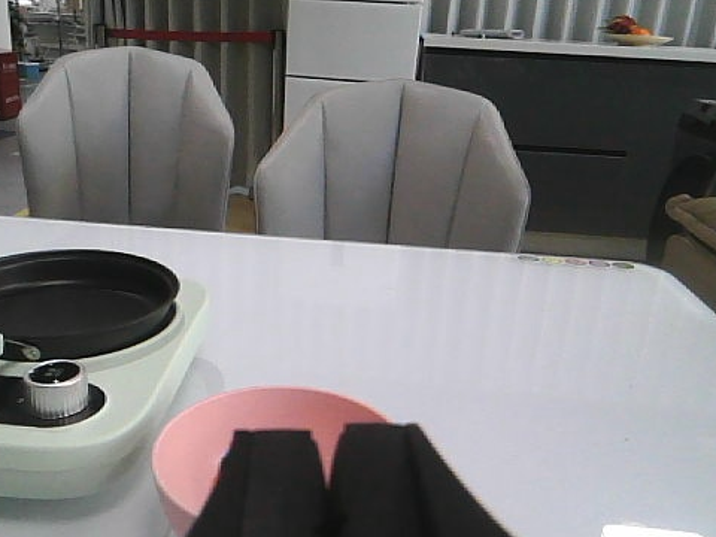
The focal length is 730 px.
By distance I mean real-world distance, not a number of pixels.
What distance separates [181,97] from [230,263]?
106.5 cm

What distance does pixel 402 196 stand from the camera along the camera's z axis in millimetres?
1371

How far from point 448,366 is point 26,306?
331 millimetres

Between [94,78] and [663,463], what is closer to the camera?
[663,463]

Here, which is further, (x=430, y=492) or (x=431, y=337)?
(x=431, y=337)

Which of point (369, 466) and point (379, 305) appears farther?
point (379, 305)

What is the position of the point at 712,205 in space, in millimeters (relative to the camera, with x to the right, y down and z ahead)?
(747, -133, 1622)

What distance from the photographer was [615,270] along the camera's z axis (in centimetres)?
88.1

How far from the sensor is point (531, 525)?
1.394ft

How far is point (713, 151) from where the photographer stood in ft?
6.543

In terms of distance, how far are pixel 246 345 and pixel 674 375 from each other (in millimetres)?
357

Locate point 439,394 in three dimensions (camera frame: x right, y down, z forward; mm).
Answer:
(62, 96, 563)

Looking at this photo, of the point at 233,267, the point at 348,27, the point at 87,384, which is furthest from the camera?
the point at 348,27

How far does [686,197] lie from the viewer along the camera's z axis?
1699 mm

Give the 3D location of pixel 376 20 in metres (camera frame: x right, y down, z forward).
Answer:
(0.077, -1.056, 3.171)

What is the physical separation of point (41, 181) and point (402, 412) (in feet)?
4.550

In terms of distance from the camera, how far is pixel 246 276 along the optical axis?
0.771 meters

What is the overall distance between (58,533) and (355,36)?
3.051 metres

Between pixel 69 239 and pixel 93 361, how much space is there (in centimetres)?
45.5

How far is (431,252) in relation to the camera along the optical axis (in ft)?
2.957

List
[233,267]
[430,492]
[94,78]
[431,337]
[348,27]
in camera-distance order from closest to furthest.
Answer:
[430,492] < [431,337] < [233,267] < [94,78] < [348,27]

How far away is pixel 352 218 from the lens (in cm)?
137.5

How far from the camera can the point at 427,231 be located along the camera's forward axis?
1.354 metres
